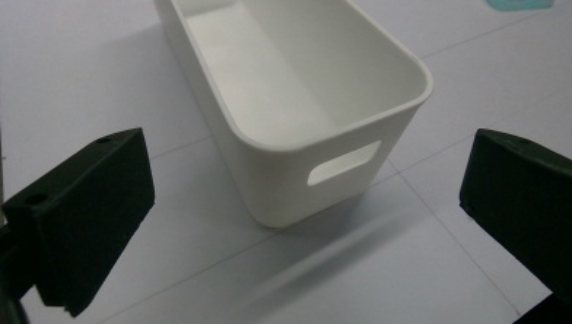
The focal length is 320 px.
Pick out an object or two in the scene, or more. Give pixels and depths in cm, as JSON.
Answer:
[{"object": "white bin", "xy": [298, 101], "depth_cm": 26.5}]

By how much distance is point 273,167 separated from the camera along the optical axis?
131 mm

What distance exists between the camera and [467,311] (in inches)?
7.03

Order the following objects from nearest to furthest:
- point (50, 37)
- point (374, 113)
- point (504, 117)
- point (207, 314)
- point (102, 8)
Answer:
point (207, 314) < point (374, 113) < point (504, 117) < point (50, 37) < point (102, 8)

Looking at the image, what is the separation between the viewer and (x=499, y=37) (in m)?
0.33

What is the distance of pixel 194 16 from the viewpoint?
32.8 cm

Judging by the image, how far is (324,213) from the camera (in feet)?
0.69

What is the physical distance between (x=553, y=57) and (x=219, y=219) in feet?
1.16

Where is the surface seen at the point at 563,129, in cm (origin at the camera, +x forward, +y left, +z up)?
(25.9, -22.9, 2.7)

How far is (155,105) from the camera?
0.26m

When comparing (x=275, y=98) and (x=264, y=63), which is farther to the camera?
(x=264, y=63)

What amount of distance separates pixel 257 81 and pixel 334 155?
0.16m

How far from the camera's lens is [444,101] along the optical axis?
273mm

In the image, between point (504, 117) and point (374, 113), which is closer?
point (374, 113)

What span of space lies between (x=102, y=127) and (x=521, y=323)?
1.006 ft

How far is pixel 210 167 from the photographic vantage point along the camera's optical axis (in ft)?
0.75

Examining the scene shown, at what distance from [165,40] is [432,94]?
255 millimetres

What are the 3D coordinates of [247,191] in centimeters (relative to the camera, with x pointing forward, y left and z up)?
(17.3, 2.1, -1.6)
